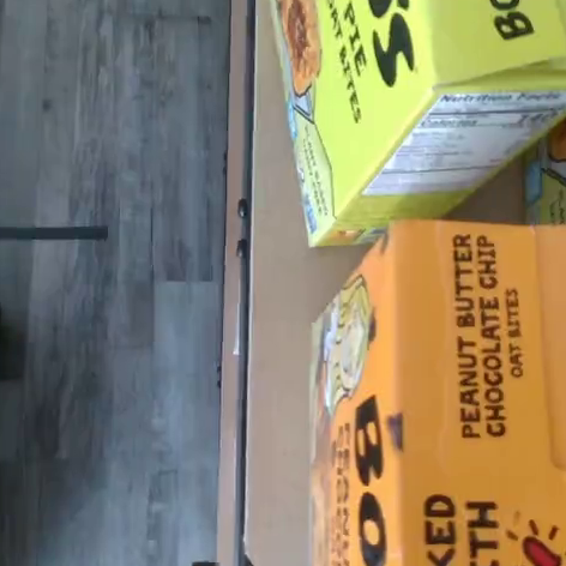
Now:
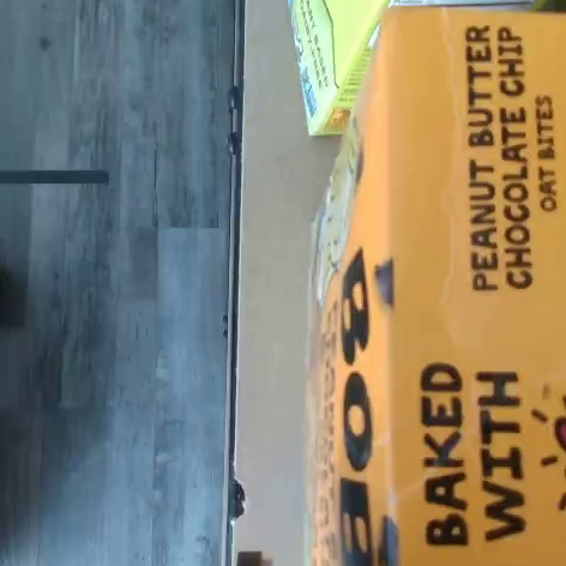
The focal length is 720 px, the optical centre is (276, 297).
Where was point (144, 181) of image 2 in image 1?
[141, 237]
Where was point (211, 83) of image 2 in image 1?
[206, 144]
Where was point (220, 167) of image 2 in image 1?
[214, 223]
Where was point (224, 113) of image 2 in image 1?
[218, 172]
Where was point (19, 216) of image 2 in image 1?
[20, 271]
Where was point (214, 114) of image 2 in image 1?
[208, 173]
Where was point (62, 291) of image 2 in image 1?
[61, 344]
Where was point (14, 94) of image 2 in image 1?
[17, 154]
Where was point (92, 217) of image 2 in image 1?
[91, 272]
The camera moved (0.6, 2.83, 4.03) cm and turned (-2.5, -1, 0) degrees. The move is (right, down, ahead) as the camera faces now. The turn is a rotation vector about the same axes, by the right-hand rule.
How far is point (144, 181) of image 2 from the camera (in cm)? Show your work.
Same point in image 1: (141, 237)
Lens distortion: small
Without the rotation = (141, 237) rotated by (2.5, 1, 0) degrees = (153, 205)
Parallax in y = 205 − 181 = 24 px
Pixels from centre = 205 − 297 = -92 px
Depth = (focal length × move down − pixels from centre × move ahead) / parallax = (720 × 2.83 − (-92) × 4.03) / 24 = (2037.6 − (-370.76)) / 24 = 2408.36 / 24 = 100.3 cm
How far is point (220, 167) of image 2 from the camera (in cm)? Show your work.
Same point in image 1: (214, 223)
Lens distortion: small
Without the rotation = (214, 223) rotated by (2.5, 1, 0) degrees = (226, 191)
Parallax in y = 191 − 167 = 24 px
Pixels from centre = 191 − 297 = -106 px
Depth = (focal length × move down − pixels from centre × move ahead) / parallax = (720 × 2.83 − (-106) × 4.03) / 24 = (2037.6 − (-427.18)) / 24 = 2464.78 / 24 = 102.7 cm
